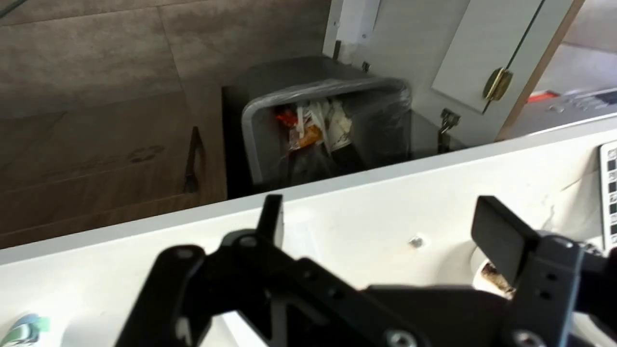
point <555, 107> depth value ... 66.1 cm
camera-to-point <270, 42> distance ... 121.1 cm
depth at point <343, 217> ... 54.3 cm
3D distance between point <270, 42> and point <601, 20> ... 90.3 cm
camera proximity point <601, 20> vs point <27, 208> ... Point <27, 208>
